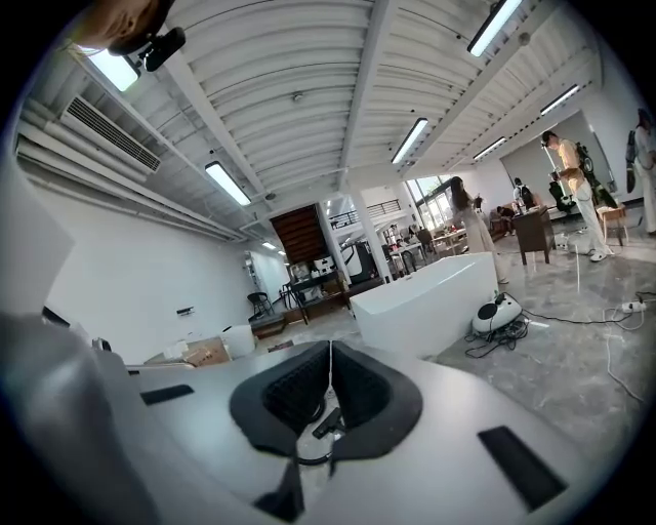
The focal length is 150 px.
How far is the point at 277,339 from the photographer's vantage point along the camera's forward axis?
2.65 m

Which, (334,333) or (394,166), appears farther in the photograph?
(394,166)

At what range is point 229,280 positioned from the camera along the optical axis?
337.7cm

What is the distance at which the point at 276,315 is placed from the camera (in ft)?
11.68

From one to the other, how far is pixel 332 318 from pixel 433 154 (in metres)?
4.74

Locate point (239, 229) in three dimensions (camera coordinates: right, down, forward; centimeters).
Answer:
(-223.7, -89.9, 341.6)

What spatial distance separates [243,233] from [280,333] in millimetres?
2787

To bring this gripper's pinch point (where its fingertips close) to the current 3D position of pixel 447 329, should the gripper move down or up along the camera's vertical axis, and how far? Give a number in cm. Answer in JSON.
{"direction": "down", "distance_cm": 45.9}

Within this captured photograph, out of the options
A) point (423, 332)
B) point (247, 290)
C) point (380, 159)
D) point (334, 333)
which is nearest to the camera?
point (423, 332)

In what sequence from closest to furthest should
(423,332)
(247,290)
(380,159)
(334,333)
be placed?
(423,332) < (334,333) < (380,159) < (247,290)

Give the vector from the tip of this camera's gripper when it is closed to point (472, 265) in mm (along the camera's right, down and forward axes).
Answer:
(1251, -61, 987)

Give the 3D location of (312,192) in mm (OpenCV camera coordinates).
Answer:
(-461, -1799, 3559)

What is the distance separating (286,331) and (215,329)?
1.36 meters

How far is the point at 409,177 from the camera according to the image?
150.72 inches

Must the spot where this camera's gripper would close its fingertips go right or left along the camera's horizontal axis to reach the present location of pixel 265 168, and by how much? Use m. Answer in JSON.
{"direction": "left", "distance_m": 1.093}

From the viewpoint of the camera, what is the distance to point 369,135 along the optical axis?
86.57 inches

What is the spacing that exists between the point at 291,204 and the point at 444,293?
138.44 inches

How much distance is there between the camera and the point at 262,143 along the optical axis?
1.72 m

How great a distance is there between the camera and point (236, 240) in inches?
154.88

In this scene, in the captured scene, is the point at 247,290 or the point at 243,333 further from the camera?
the point at 247,290

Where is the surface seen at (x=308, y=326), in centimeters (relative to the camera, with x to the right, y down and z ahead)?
(-45.5, 120.0, 293.7)

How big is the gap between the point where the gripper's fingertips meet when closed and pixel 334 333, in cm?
231.1

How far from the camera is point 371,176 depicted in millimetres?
3750

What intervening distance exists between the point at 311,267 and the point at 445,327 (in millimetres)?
4074

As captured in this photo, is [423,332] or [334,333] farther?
[334,333]

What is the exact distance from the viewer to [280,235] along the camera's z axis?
448.9 cm

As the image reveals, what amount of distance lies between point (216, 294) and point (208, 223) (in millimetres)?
1444
